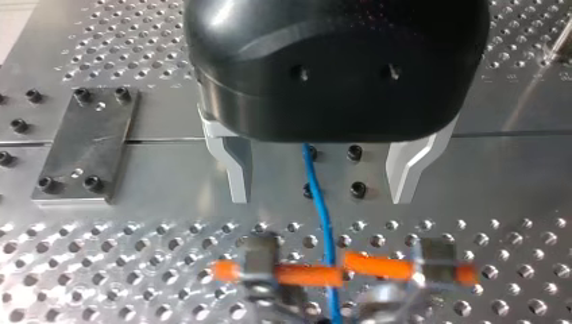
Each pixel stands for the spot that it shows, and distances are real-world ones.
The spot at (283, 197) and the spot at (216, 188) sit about 4.5 cm from each other.
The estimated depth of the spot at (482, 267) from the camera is 23.3 cm.
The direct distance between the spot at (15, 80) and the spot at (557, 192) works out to 40.7 cm.
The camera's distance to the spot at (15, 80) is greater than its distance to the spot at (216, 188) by 6.4 cm.
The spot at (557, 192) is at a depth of 25.9 cm.
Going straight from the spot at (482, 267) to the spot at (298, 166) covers 12.6 cm.
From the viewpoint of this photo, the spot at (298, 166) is 27.6 cm away.
